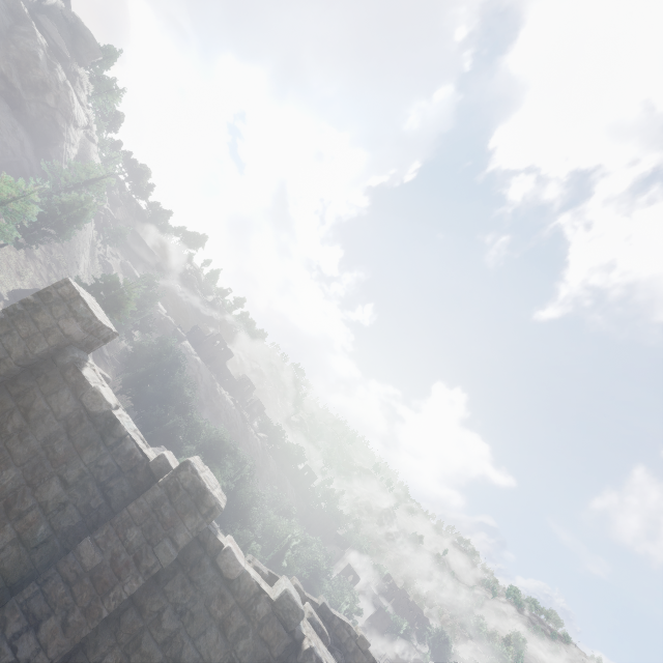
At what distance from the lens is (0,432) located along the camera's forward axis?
6691mm

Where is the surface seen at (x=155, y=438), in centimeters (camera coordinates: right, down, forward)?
(-2112, 1290, 3988)

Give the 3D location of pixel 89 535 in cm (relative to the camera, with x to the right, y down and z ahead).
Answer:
(-471, 396, 645)

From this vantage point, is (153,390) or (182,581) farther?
(153,390)

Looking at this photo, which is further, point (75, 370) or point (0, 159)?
point (0, 159)

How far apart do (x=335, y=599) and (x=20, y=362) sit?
7644 cm

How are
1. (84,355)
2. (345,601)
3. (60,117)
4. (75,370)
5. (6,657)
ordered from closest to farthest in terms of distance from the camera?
1. (6,657)
2. (75,370)
3. (84,355)
4. (60,117)
5. (345,601)

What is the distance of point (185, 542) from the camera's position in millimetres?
6406

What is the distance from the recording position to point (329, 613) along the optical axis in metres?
14.7

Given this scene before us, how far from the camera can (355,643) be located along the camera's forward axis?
14641 mm

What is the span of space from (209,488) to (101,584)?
227 cm

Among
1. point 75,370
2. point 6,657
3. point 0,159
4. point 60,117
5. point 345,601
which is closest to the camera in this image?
point 6,657

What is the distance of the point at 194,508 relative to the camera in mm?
6609

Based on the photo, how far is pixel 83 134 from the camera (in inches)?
2170

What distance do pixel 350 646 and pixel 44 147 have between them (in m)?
63.2

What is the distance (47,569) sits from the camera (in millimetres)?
6172

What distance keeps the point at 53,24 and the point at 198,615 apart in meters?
80.9

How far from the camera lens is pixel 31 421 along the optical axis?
22.5 feet

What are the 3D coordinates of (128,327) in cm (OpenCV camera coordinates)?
(-3024, -54, 4950)

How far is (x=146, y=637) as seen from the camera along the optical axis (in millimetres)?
6164

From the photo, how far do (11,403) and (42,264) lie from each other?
49063mm

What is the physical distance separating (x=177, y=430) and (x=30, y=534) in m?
37.6

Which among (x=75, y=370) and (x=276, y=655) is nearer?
(x=276, y=655)
